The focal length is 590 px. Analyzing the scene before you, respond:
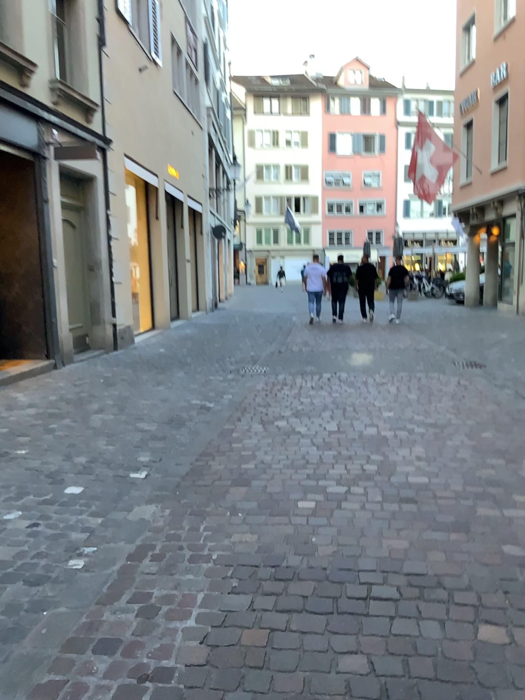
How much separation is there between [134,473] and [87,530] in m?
0.85

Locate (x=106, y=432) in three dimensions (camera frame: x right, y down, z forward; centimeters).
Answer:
(-125, 72, 472)

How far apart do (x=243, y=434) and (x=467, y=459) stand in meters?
1.70

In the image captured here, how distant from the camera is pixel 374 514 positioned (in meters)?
3.01

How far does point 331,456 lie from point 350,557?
147cm

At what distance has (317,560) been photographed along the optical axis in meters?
2.54

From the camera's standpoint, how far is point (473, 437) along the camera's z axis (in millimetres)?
4340

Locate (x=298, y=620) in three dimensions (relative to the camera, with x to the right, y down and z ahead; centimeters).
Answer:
(13, 99, 209)

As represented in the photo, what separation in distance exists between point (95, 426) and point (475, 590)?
11.2 feet

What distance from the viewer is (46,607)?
2.28 metres

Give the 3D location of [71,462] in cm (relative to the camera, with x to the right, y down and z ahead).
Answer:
(-130, 82, 400)

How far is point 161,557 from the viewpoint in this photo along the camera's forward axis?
264 centimetres

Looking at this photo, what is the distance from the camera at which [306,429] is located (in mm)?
4727

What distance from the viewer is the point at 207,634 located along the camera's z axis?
2.04m

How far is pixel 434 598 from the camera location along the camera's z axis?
2.21 meters

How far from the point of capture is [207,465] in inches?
156

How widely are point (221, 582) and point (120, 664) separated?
0.57 m
